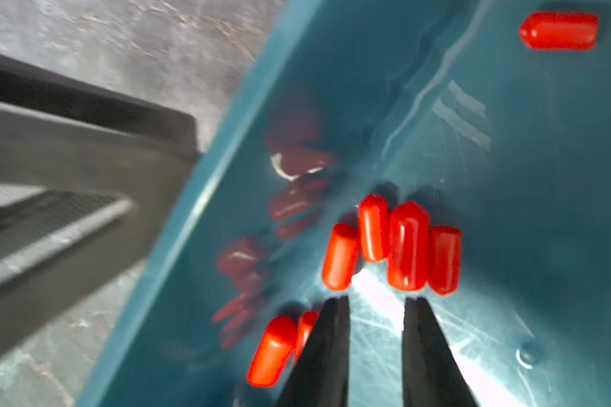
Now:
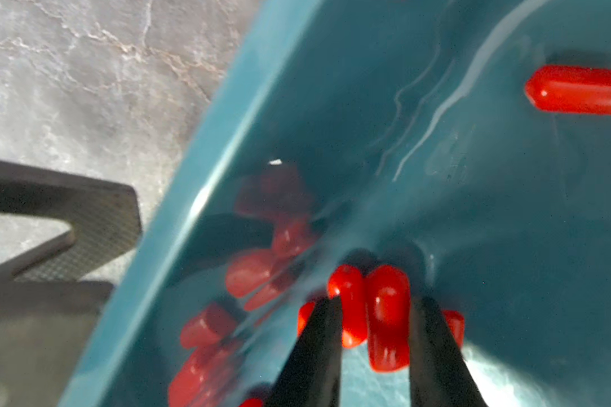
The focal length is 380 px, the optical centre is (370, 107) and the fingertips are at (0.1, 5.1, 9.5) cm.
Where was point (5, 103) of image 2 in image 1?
[74, 69]
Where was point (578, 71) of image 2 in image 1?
[560, 15]
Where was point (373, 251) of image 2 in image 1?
[392, 179]
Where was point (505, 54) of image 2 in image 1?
[501, 5]
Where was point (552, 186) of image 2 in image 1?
[542, 114]
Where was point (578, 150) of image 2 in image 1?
[560, 79]
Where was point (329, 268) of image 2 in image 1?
[354, 194]
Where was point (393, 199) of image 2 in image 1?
[410, 133]
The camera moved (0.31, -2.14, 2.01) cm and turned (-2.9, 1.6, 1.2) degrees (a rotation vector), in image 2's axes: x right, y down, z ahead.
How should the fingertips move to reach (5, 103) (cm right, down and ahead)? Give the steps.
Match in image 1: (74, 69)
Lens distortion: small
Corrected for the turn = (74, 69) rotated by (2.9, -1.6, -1.2) degrees = (54, 55)
Disparity in x = 54 - 5 = 49 px
Pixels from centre = 54 - 370 = -316 px
Depth = (focal length × move right - pixels from centre × move ahead) / disparity = (380 × 0.31 - (-316) × 2.01) / 49 = (117.8 - (-635.16)) / 49 = 752.96 / 49 = 15.4 cm
Right of the camera = (x - centre x) × depth / focal length = (5 - 370) × 15.4 / 380 = -14.8 cm
Down from the camera = (y - centre y) × depth / focal length = (103 - 107) × 15.4 / 380 = -0.2 cm
From the fingertips = (right, down, depth) - fingertips = (-14.8, -0.2, 15.4) - (0.1, 5.1, 9.5) = (-14.9, -5.3, 5.9) cm
If I closed now, would that point be between the fingertips? no
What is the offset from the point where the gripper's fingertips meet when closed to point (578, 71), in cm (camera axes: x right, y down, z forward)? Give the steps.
Match in image 1: (560, 15)
Lens distortion: small
Corrected for the turn = (560, 15) rotated by (2.9, -1.6, -1.2) degrees = (547, -8)
Disparity in y = -8 - 71 = -79 px
Pixels from centre = -8 - 107 = -115 px
Depth = (focal length × move down - pixels from centre × move ahead) / disparity = (380 × (-2.14) - (-115) × 2.01) / (-79) = (-813.2 - (-231.15)) / (-79) = -582.05 / (-79) = 7.4 cm
Right of the camera = (x - centre x) × depth / focal length = (578 - 370) × 7.4 / 380 = 4.1 cm
Down from the camera = (y - centre y) × depth / focal length = (71 - 107) × 7.4 / 380 = -0.7 cm
From the fingertips = (right, down, depth) - fingertips = (4.1, -0.7, 7.4) - (0.1, 5.1, 9.5) = (4.0, -5.8, -2.1) cm
If I closed now, would that point be between the fingertips? no
